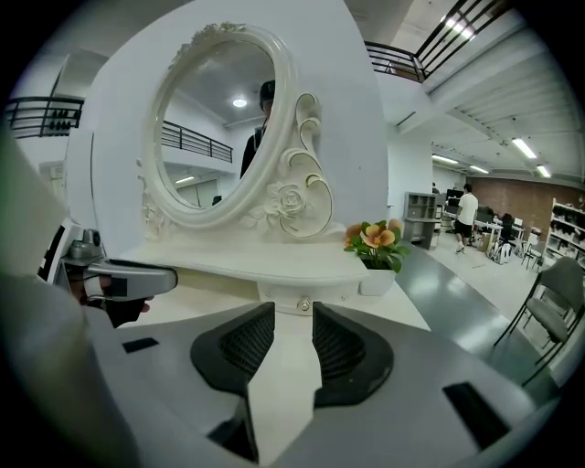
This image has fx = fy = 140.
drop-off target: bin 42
**Question:** How far off is the small drawer near [322, 294] from whoever took this picture, in cm? Format: JSON
**Answer:** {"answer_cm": 19.8}

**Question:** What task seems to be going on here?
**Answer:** Possibly reaching for the drawer knob

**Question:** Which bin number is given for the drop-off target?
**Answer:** The drop-off target is bin 42.

**Question:** From pixel [243, 207], how far is pixel [337, 232], in cm? Format: JSON
**Answer:** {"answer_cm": 21.1}

**Question:** distance from pixel [341, 256] to pixel [240, 193], in cm? Format: JSON
**Answer:** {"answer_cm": 23.7}

**Question:** The small drawer near [322, 294] is how far from pixel [303, 112], in cm? Format: JSON
**Answer:** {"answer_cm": 33.3}

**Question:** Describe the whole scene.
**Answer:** A white dressing table with an ornate oval mirror stands in front of the camera, with a pot of orange flowers on its right side. Part of a person shows in the mirror. Behind it to the right is a large bright room with desks, shelves, chairs and a person in a white top.

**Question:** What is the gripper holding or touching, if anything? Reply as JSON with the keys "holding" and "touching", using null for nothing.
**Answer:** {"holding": null, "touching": null}

